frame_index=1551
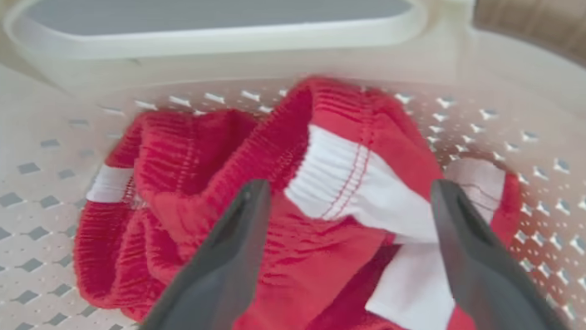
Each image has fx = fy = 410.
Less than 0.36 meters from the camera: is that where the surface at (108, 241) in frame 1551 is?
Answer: yep
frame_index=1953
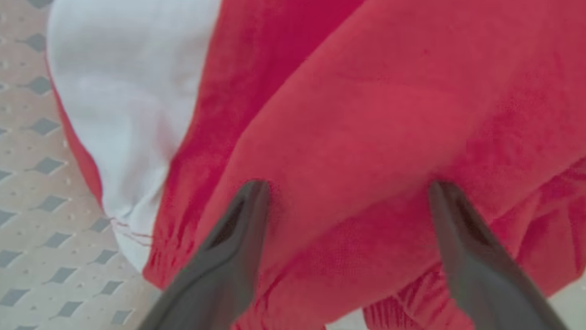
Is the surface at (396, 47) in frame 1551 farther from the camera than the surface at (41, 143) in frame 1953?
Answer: nope
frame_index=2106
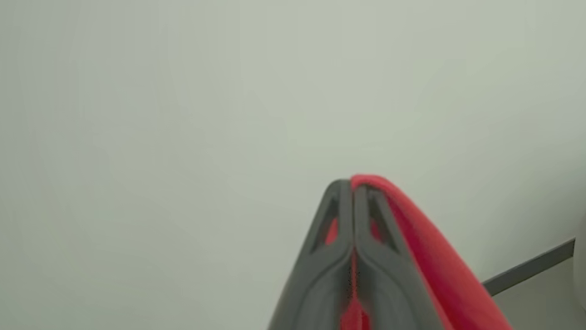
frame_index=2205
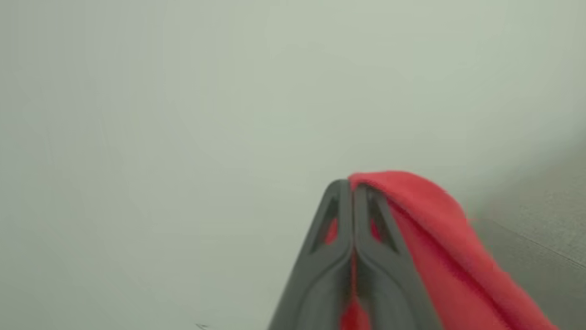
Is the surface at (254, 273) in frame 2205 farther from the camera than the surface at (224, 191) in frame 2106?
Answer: yep
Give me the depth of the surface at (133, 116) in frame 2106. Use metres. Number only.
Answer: 0.658
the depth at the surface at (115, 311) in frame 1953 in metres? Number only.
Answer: 0.174
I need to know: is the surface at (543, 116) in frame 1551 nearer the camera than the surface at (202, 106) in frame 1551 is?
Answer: yep
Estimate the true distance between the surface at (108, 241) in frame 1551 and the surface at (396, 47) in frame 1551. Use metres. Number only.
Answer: 0.170
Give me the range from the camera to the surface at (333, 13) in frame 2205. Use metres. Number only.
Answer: 0.726
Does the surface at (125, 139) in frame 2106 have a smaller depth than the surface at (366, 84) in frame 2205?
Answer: yep
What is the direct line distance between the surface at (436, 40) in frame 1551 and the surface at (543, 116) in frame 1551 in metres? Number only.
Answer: 0.039
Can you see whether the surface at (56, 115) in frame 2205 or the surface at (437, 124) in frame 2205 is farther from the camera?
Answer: surface at (437, 124) in frame 2205
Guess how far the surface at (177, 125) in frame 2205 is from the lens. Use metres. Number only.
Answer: 0.697
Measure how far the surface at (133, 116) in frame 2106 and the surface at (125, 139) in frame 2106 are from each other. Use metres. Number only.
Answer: 0.038
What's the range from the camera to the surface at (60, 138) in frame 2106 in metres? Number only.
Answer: 0.651
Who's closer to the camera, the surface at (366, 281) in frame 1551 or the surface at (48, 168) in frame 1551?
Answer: surface at (366, 281) in frame 1551
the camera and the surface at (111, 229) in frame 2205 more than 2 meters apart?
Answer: nope
